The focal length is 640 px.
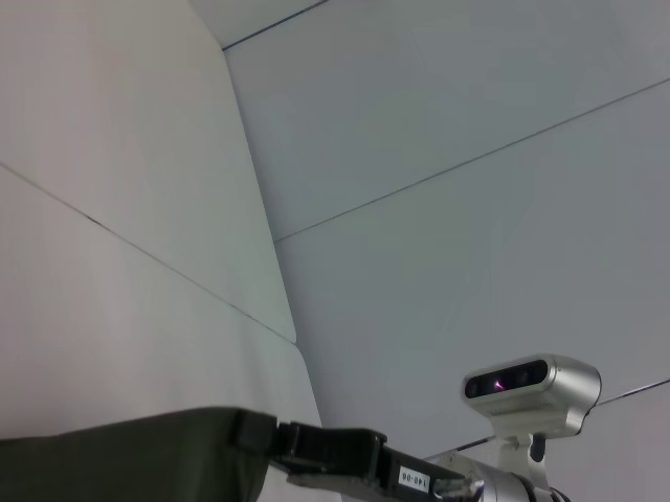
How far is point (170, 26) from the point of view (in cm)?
87.6

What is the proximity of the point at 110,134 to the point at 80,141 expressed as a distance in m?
0.061

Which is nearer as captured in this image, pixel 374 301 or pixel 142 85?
pixel 142 85

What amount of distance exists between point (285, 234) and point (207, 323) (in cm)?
38.4

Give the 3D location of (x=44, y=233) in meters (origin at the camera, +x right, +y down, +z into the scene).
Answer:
(-0.187, -0.014, 0.426)

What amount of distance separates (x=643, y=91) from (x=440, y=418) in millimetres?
529

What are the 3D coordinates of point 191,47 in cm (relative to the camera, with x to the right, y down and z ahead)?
(-19.9, -30.3, 93.6)

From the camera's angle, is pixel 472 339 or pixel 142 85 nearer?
pixel 142 85

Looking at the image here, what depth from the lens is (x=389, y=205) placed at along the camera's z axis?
953 mm

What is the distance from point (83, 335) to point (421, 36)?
774 mm

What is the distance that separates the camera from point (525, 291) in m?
0.859

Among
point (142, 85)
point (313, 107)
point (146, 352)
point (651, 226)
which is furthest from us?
point (313, 107)

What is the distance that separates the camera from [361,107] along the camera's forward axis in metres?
1.011

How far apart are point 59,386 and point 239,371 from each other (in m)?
0.287

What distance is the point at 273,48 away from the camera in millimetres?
1087

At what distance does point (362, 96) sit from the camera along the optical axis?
1.015m

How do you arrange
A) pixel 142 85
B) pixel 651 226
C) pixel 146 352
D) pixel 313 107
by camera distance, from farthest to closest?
pixel 313 107, pixel 651 226, pixel 142 85, pixel 146 352

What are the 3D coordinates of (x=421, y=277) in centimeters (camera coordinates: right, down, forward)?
(13.3, 3.2, 90.7)

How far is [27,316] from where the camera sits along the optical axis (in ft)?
1.239

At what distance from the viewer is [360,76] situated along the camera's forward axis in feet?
3.362

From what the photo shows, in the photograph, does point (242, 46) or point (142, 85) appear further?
point (242, 46)

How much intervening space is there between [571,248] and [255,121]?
1.750 feet

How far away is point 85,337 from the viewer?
0.424m
